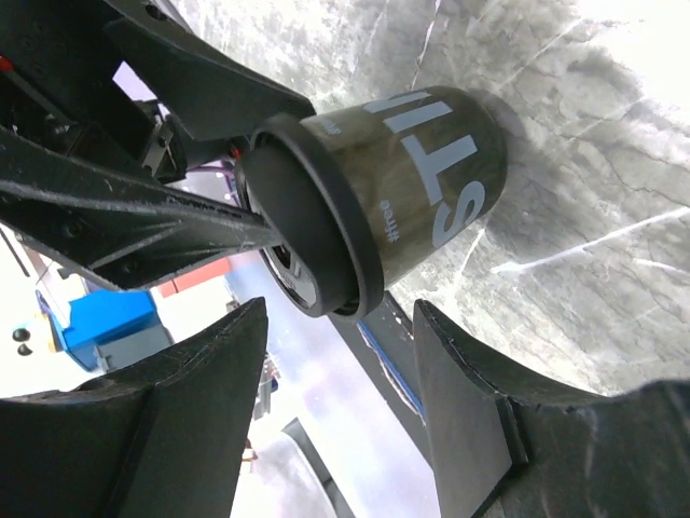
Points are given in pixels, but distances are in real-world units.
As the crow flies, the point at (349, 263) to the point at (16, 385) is 2896 mm.
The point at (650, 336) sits 170 mm from the camera.
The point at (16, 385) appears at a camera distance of 2285 mm.
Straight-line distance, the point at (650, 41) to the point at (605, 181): 49 mm.
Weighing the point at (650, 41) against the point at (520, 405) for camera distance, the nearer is the point at (520, 405).
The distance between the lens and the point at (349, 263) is 152 mm.
